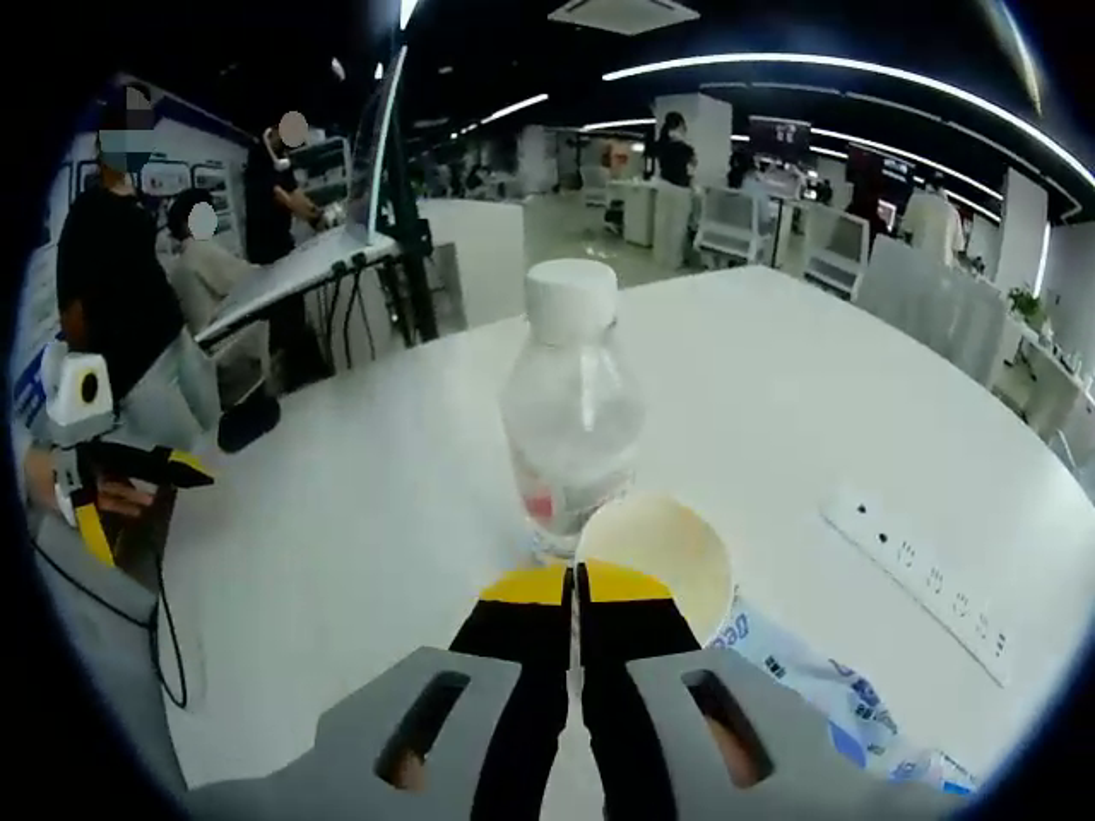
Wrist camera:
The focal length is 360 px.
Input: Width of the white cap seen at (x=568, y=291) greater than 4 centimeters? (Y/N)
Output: N
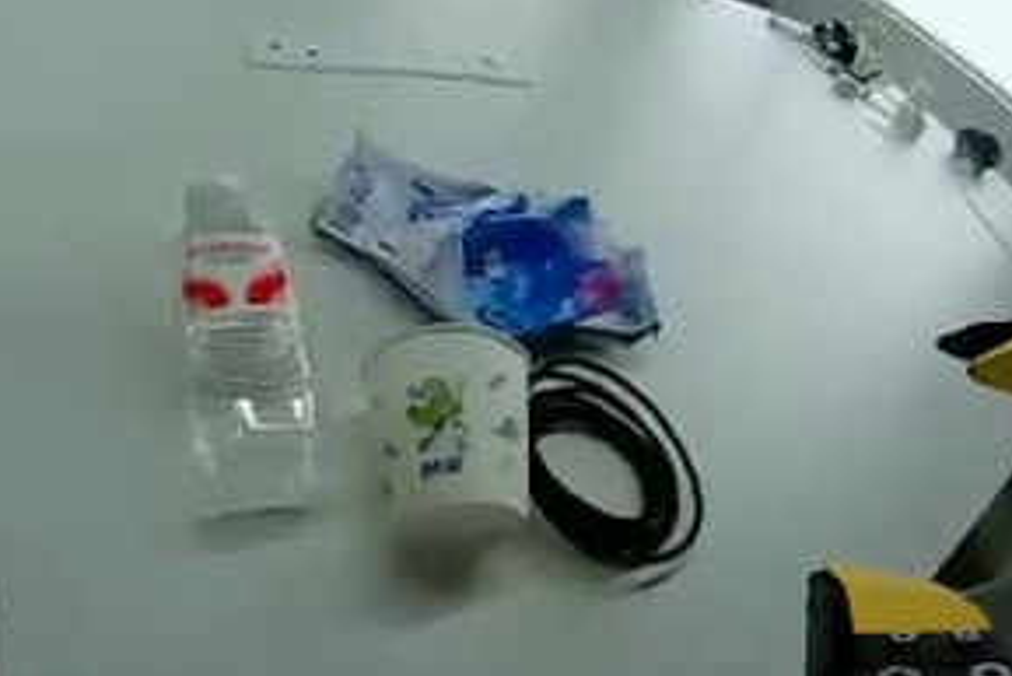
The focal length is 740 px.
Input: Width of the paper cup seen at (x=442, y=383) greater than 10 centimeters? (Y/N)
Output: N
